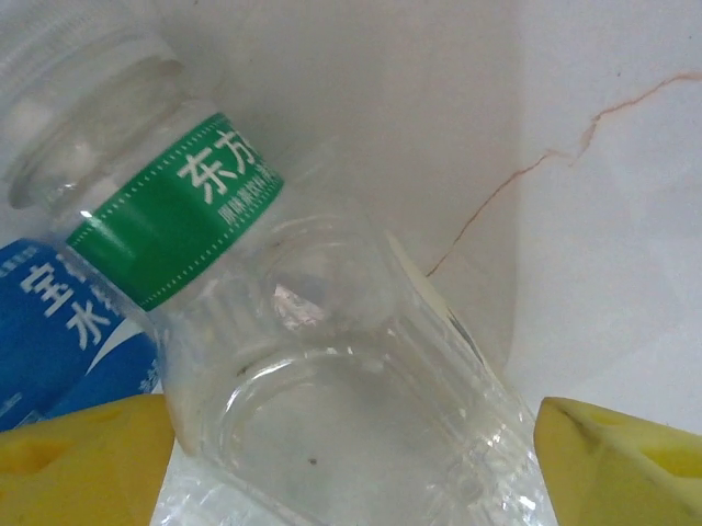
How far is point (498, 328) from where the picture was taken? Answer: Depth: 14.0 centimeters.
distance camera point (80, 464) Answer: 6.5 centimeters from the camera.
Give me the range from the camera to point (596, 166). Answer: Its depth is about 11.8 centimeters.
what depth is point (596, 126) at Answer: Close to 11.4 centimeters.
Please tell me whether point (646, 223) or point (660, 458) is farther from the camera. Answer: Point (646, 223), by depth.
point (454, 241) further than 30 centimeters from cam Answer: No.
